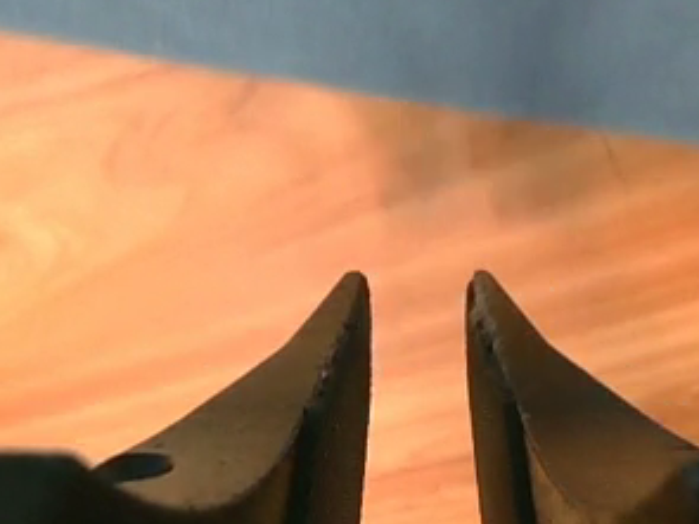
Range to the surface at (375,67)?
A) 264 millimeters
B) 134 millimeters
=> B
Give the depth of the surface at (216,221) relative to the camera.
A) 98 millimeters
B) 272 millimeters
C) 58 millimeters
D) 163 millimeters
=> D
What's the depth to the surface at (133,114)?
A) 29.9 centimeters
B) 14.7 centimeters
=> B
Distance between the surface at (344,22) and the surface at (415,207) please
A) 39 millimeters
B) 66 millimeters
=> A
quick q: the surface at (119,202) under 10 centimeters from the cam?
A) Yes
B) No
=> B
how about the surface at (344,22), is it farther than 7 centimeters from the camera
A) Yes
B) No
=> A
